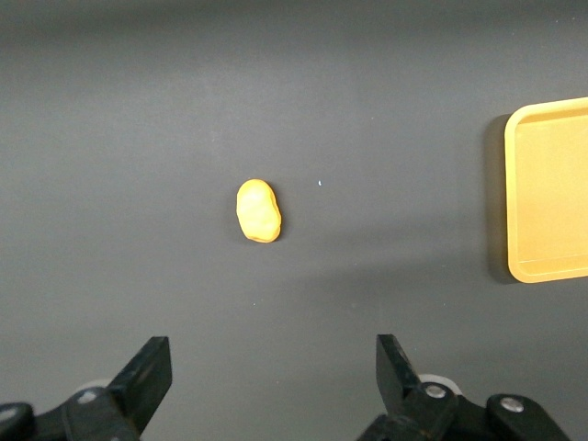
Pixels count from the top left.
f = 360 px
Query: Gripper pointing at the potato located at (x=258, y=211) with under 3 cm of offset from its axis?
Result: nope
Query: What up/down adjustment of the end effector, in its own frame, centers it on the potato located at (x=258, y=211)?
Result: up by 2.0 in
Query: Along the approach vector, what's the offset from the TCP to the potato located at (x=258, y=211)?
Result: 13.6 in
